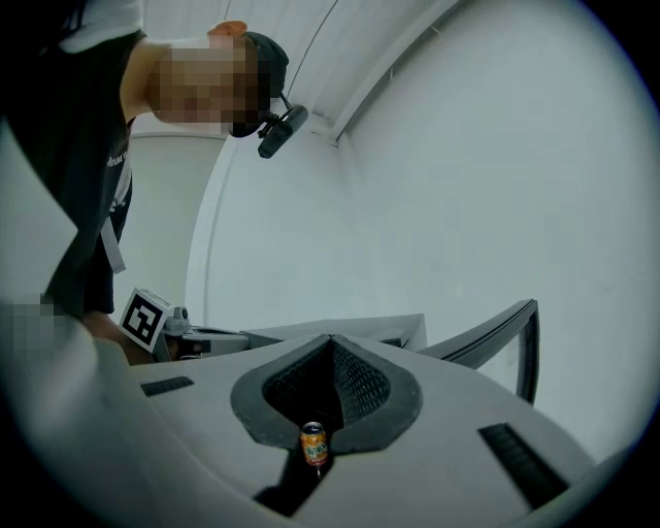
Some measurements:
Q1. Could you estimate how much farther the spot at [344, 277] is from the camera than the spot at [464, 306]? A rough figure will do.
A1. about 47 centimetres

Q2. Could you estimate how much farther the spot at [341, 147] is from the camera than the spot at [405, 298]? A rough figure will do.
A2. about 58 centimetres

Q3. Going by depth from the camera, is the spot at [319, 130] the nearer one relative to the spot at [195, 282]? (Y/N)
A3. N

Q4. What is the distance between the camera and the spot at [453, 187]? A rough figure will do.
A4. about 60 centimetres

Q5. how far apart the spot at [344, 277] and the spot at [453, 187]
A rough figure will do.
A5. about 80 centimetres

